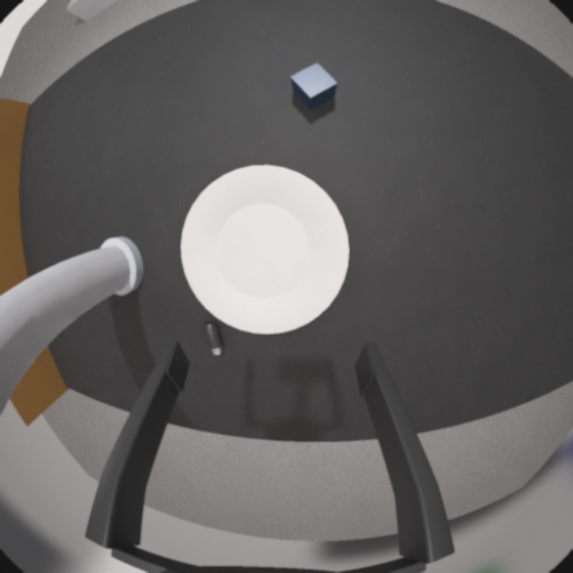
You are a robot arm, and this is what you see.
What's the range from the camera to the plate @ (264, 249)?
0.291 metres
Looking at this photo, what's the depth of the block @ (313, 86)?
0.199 metres
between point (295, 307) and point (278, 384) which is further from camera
Point (278, 384)
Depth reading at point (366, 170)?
0.255 metres
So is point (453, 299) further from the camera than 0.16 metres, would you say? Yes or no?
Yes
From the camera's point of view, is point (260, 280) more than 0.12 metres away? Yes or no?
Yes
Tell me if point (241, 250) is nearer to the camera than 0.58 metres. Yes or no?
Yes
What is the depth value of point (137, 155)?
0.271 metres
